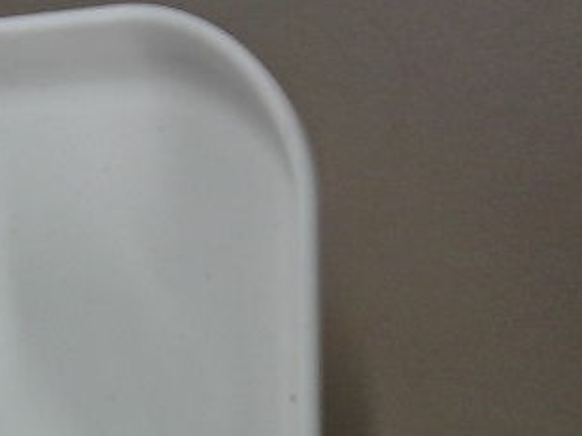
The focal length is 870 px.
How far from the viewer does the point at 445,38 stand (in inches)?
10.57

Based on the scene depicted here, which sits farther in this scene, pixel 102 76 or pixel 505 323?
pixel 505 323

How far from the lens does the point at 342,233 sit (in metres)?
0.281

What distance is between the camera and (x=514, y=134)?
0.266 meters

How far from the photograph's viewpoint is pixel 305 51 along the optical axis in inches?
10.99

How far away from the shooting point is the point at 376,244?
10.98 inches

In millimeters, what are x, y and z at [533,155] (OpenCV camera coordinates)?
(72, -18, 265)

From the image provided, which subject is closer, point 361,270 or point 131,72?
point 131,72

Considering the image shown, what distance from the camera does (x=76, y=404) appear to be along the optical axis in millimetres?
174

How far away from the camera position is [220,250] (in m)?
0.173

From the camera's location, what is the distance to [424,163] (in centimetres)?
27.3

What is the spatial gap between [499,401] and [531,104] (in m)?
0.091

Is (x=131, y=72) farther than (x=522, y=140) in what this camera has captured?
No

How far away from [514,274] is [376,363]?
5.1 cm

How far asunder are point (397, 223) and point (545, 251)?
4.4 cm

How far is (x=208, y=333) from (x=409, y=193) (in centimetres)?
12.1

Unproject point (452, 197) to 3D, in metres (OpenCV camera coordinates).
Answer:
(0.049, -0.006, 0.272)

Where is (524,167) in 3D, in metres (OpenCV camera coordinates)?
(0.069, -0.015, 0.266)

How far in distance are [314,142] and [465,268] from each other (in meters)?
0.062

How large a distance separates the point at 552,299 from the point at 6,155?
6.58 inches

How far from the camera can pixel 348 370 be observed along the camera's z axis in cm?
28.5
